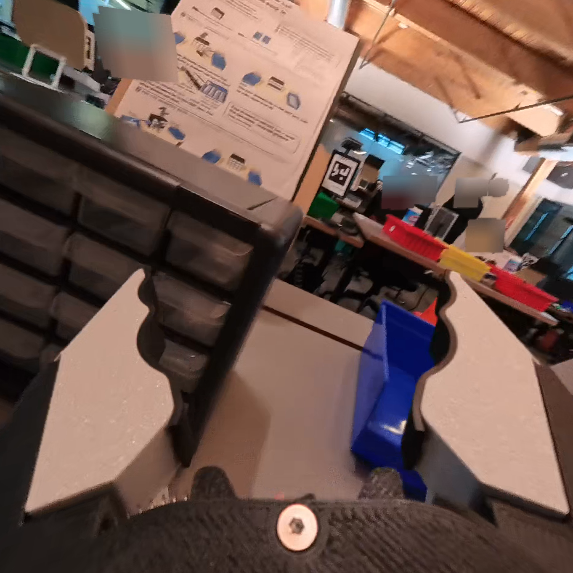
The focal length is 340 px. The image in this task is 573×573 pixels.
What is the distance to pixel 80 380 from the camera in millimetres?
79

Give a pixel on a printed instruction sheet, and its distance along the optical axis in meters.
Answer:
(255, 80), 0.561 meters

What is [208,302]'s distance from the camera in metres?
0.23

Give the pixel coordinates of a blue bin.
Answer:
(387, 377)

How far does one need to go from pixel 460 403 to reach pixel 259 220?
15.4 cm

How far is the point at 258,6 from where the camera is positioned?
59.0cm

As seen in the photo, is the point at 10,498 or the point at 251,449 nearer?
the point at 10,498

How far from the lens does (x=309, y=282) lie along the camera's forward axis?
2.38 metres

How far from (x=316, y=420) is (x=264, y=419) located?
69 mm

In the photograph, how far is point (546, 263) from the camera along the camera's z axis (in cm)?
419.8

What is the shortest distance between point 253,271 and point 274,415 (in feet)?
0.75

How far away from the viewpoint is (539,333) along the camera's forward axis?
181.17 inches

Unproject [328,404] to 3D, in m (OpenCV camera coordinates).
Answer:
(0.056, 0.153, 0.435)

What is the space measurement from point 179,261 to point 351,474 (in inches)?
10.96

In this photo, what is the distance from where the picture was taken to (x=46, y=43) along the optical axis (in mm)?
1685

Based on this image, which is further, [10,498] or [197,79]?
[197,79]

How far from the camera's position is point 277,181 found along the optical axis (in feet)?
1.80

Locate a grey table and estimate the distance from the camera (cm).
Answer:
(299, 403), 41.3 cm

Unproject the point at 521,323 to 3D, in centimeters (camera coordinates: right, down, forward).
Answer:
(139.5, 22.3, 195.8)

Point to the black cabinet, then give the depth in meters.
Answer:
[269, 237], 0.200 meters
